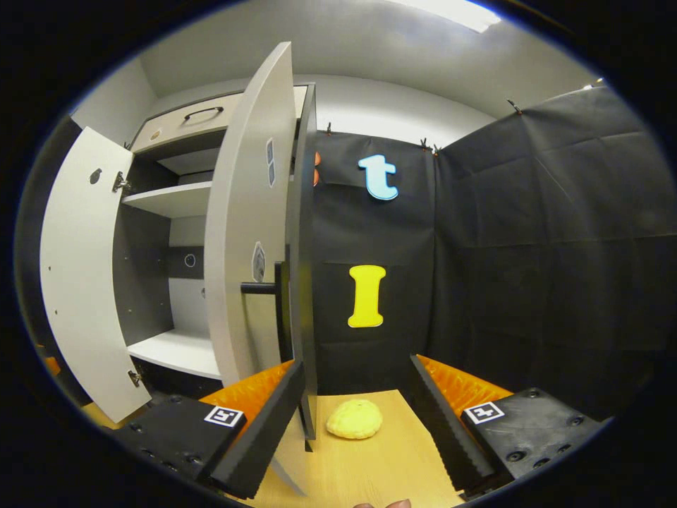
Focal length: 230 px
> Tell me the distance from the camera to the black cloth wall at (x=534, y=247). Measure in centimetres. Return JSON.
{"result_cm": 53.7}
> Tell me the distance from the camera to the spot at (x=240, y=145). Measure in centimetres. Return JSON.
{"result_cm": 13.9}
> Tell me the distance from the camera to the spot at (x=163, y=316). Measure in centimetres. Return JSON.
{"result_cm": 57.5}
> Tell me the distance from the camera to the spot at (x=383, y=118). Measure in centimetres. Return JSON.
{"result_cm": 118.4}
> Tell me the distance from the camera to the spot at (x=505, y=344). Measure in centimetres. Return JSON.
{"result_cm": 59.1}
> Tell me the distance from the camera to the spot at (x=227, y=230). Measure in centimetres. Return JSON.
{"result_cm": 13.5}
> How far apart are the spot at (x=383, y=118) and the black cloth wall at (x=534, y=247) in real space, point to point, in centimetres? Return JSON.
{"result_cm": 120.6}
> I need to know: is the spot at (x=520, y=159) over 36 cm from the camera? Return JSON.
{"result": true}
